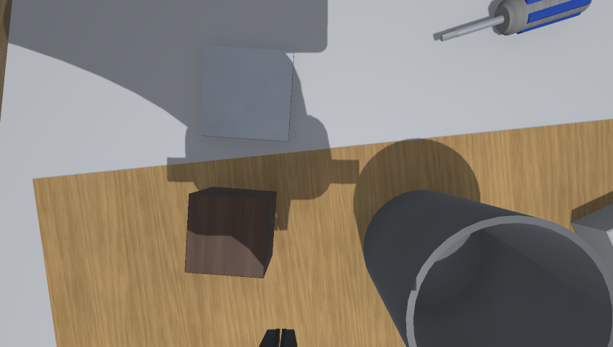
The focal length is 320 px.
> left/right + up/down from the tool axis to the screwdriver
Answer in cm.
right by 15.0 and up by 16.9
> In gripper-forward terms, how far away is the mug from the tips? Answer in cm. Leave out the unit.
7.3
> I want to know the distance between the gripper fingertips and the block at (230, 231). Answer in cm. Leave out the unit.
6.6
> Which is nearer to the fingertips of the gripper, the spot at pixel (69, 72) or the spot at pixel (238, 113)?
spot at pixel (238, 113)
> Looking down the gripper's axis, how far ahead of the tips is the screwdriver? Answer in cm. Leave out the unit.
6.5
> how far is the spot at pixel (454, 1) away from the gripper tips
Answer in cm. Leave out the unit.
23.9
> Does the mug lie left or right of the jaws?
right
